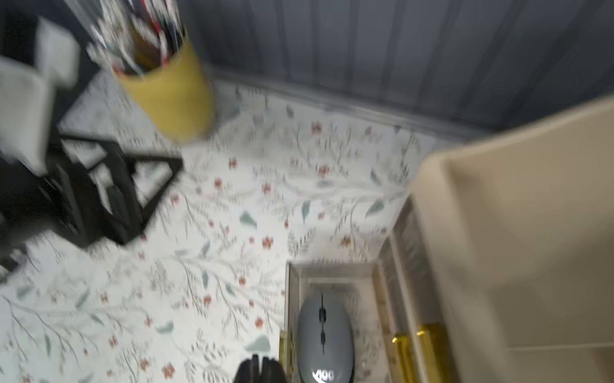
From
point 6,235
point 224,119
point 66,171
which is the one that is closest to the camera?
point 6,235

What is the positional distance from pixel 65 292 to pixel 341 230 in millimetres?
423

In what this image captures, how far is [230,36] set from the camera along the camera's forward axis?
1.748 feet

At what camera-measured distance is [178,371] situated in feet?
1.166

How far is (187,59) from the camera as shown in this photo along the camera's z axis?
374mm

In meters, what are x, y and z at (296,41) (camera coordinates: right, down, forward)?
(-0.021, -0.221, 0.491)

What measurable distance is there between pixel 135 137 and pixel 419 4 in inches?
18.86

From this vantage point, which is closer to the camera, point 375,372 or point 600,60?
point 375,372

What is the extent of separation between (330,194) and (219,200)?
6.69 inches

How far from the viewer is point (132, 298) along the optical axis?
39.8cm

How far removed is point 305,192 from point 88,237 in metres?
0.303

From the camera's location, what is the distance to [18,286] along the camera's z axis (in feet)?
1.358

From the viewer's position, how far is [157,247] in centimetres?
42.9

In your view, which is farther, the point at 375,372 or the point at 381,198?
the point at 381,198

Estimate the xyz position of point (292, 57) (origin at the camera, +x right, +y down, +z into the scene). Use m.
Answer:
(-0.029, -0.210, 0.519)

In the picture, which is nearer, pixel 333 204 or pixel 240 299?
pixel 240 299

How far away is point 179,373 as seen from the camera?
35.4cm

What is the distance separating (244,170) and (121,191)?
28.4 centimetres

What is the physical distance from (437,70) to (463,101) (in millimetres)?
63

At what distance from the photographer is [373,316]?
0.374 meters

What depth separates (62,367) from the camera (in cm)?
36.1

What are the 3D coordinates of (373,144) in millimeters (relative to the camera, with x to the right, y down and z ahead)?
(96, -65, 477)

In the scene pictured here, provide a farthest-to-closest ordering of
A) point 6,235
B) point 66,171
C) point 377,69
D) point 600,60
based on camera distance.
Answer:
1. point 377,69
2. point 600,60
3. point 66,171
4. point 6,235
